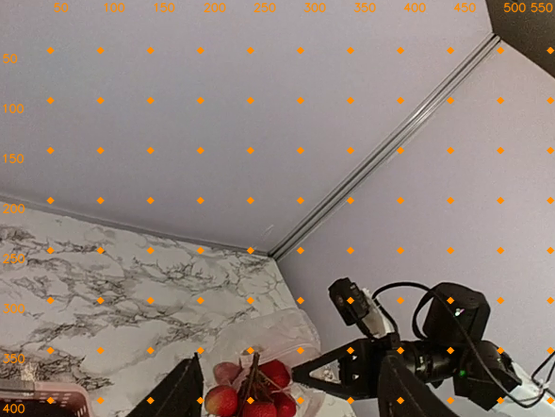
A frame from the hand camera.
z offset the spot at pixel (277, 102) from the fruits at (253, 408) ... 333 mm.
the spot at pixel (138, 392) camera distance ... 395 mm.
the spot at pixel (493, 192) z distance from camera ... 629 mm.
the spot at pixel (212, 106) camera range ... 542 mm.
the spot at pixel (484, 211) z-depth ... 635 mm.
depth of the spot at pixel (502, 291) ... 570 mm.
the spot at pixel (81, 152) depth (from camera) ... 481 mm.
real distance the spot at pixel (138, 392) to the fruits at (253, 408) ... 244 mm.
